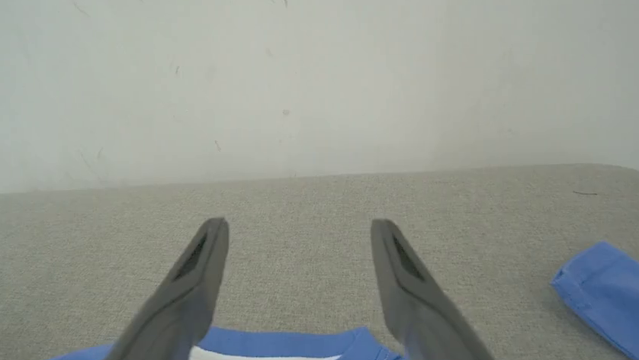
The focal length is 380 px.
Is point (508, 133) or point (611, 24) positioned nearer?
point (611, 24)

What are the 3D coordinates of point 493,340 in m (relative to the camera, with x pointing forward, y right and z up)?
(0.242, 0.110, -0.102)

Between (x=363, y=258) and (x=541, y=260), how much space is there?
0.139m

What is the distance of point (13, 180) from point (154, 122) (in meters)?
0.371

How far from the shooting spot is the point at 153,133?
0.613 meters

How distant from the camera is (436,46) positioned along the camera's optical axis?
493 mm

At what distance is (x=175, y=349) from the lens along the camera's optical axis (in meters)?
0.071

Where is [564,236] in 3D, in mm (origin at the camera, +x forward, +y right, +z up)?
(328, 209, -48)

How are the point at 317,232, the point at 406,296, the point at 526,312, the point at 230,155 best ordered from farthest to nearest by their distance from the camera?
the point at 230,155, the point at 317,232, the point at 526,312, the point at 406,296

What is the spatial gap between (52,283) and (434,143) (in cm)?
49.9

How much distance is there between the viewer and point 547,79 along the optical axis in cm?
50.1

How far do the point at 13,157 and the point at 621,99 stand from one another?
1001mm

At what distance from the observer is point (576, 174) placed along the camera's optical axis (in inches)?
16.81

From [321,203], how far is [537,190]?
0.737ft

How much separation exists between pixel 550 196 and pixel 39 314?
479 millimetres

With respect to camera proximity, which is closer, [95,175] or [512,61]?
[512,61]

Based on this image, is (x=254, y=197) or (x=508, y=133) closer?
(x=254, y=197)

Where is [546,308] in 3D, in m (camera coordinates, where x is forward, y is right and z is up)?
(0.262, 0.155, -0.088)

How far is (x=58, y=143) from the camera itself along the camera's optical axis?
2.127 ft

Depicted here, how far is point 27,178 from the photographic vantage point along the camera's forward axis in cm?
70.3

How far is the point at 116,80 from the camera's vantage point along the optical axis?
568 mm

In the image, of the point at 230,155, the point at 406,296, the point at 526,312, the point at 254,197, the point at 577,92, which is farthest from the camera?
the point at 230,155

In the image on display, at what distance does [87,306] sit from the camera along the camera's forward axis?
0.967 feet
